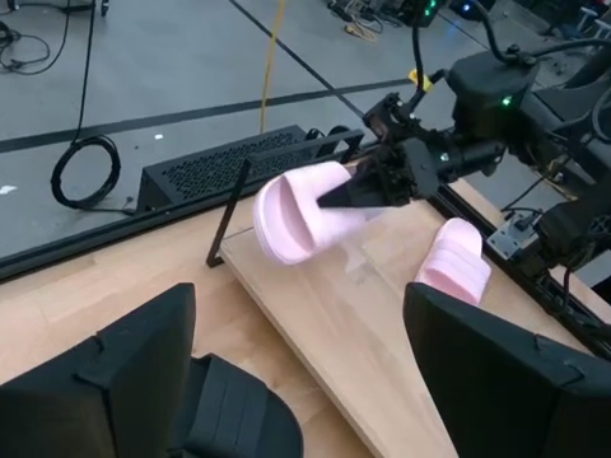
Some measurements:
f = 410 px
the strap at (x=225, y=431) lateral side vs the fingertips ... left
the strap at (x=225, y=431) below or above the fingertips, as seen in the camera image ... below
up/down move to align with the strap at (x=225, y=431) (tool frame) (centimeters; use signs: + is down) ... 23.4
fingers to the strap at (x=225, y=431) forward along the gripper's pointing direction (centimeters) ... 18.5
